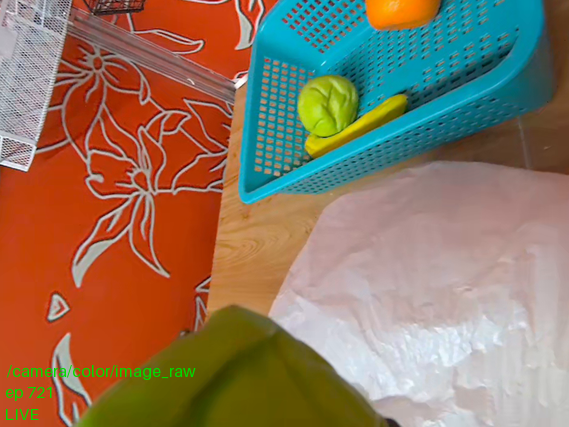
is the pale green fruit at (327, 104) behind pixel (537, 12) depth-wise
yes
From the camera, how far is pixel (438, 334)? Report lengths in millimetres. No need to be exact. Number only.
234
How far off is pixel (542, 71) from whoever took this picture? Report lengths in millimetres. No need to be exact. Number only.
310
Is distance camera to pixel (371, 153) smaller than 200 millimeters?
no
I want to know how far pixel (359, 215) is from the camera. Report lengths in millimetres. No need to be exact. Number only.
325
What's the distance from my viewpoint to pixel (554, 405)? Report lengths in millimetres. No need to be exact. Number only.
193
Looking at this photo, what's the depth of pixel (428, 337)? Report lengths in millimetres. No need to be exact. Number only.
236
